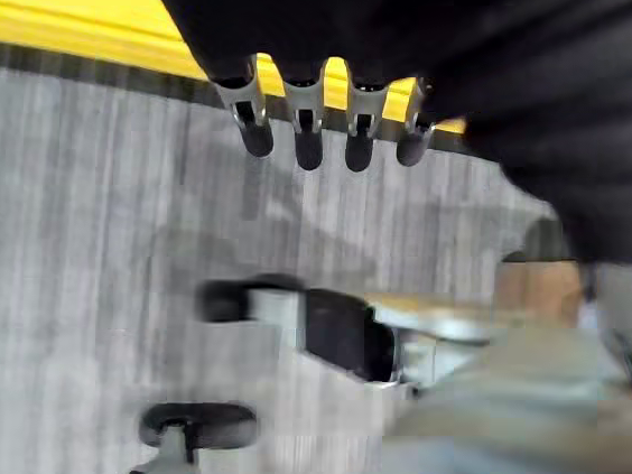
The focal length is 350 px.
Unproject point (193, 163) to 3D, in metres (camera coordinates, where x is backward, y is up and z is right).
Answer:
(-0.620, 0.127, -0.213)

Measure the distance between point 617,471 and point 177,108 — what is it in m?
0.679

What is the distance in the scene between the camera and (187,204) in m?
0.613

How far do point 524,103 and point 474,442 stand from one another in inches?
5.88

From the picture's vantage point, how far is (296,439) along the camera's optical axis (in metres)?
0.643

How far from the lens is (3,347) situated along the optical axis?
51.8cm

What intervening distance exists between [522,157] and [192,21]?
3.07 inches

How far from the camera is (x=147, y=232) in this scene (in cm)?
59.1

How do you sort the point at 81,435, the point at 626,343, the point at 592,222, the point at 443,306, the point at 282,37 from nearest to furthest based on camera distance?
the point at 282,37 → the point at 592,222 → the point at 626,343 → the point at 443,306 → the point at 81,435

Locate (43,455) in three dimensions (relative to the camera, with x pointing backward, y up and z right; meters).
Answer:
(-0.521, -0.337, -0.421)

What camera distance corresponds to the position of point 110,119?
59.0cm

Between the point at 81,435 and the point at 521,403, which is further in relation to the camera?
the point at 81,435

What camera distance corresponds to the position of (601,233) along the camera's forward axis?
11.0 cm

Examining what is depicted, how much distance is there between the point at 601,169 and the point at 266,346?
0.616 m

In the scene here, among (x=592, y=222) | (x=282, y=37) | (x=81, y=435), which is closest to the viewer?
(x=282, y=37)

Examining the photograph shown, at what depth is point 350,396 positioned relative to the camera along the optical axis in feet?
2.223

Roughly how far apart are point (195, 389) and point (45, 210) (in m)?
0.374

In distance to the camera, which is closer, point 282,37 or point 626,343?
point 282,37

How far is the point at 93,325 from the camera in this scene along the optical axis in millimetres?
556

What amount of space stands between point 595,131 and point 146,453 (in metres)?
0.711

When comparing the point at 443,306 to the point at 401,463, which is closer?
the point at 401,463

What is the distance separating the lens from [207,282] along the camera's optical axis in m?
0.608

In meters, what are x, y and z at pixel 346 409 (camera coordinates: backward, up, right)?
(-0.674, -0.343, 0.061)
